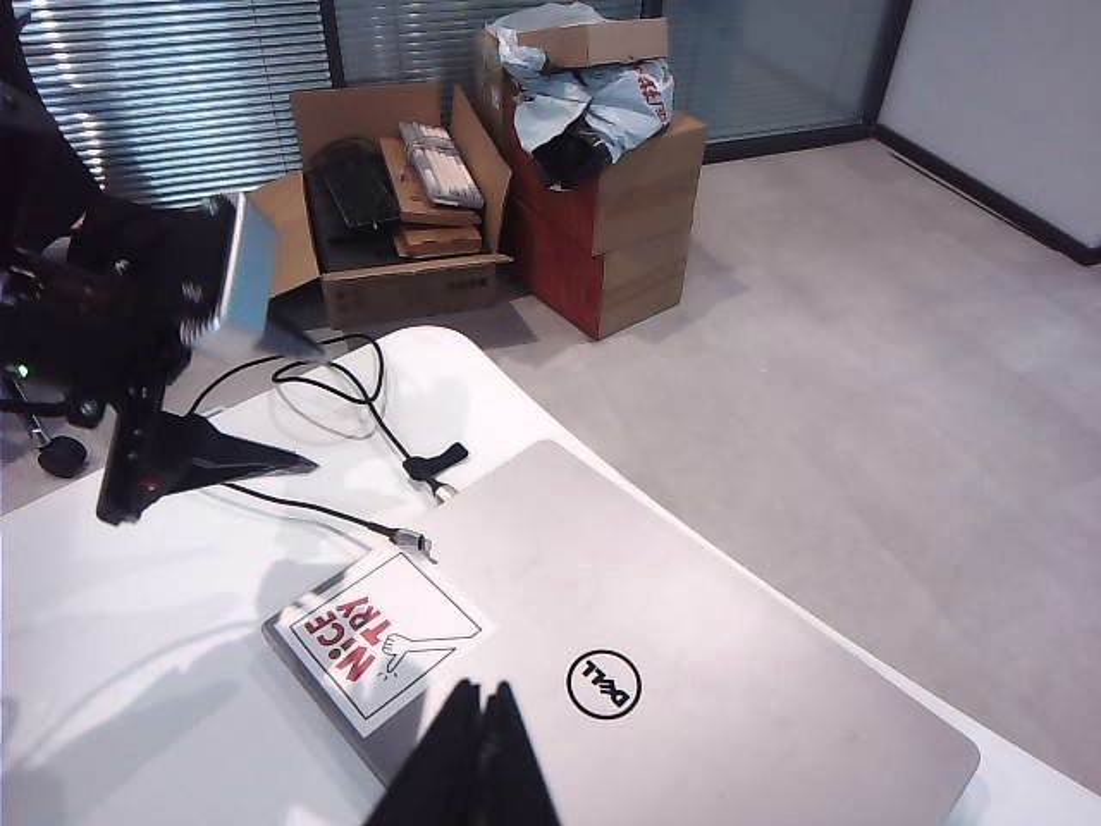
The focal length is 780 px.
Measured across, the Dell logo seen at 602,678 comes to 4.0 cm.
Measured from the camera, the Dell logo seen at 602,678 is 42.4 cm away.
